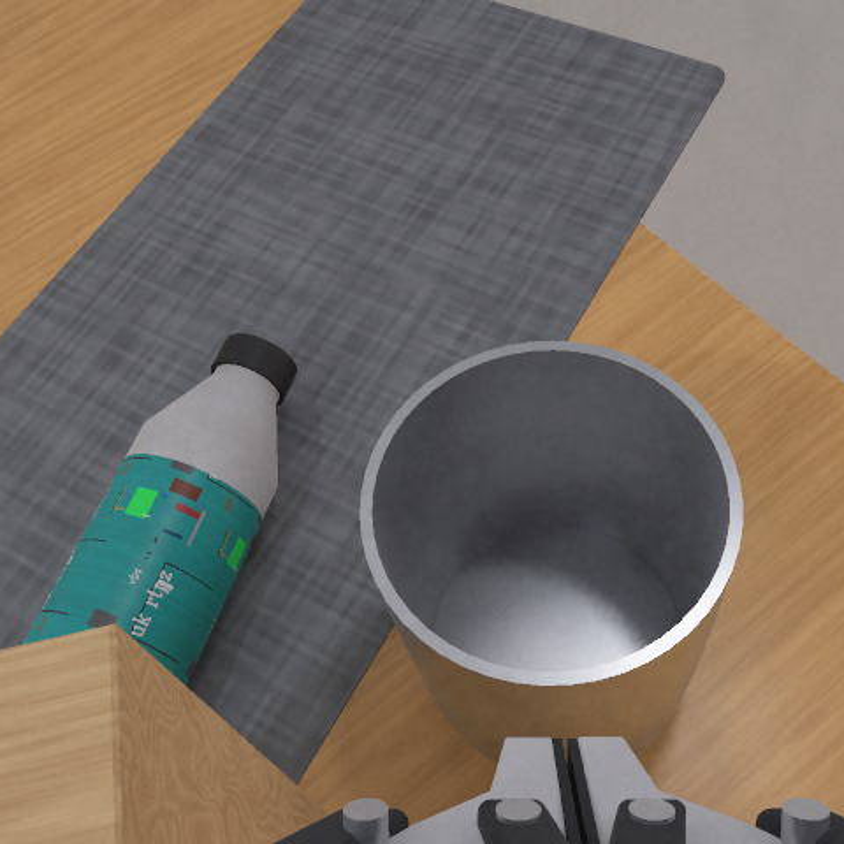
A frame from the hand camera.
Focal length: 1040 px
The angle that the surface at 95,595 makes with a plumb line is 90 degrees.
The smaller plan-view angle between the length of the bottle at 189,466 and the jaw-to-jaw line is 72 degrees.
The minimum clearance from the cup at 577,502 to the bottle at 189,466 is 6.3cm.
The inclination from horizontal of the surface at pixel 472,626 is 0 degrees.
